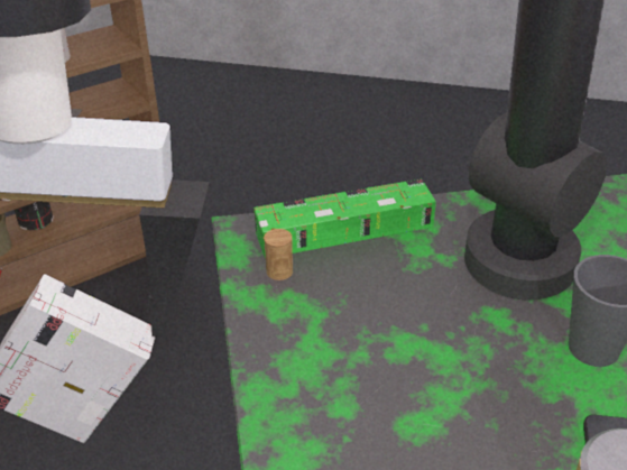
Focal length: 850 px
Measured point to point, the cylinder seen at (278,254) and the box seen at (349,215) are 9.6 cm apart.
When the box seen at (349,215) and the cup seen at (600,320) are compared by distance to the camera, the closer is the cup.
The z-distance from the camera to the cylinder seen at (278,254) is 87.6 cm.
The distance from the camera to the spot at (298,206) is 93.5 cm.
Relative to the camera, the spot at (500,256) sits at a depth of 87.1 cm.
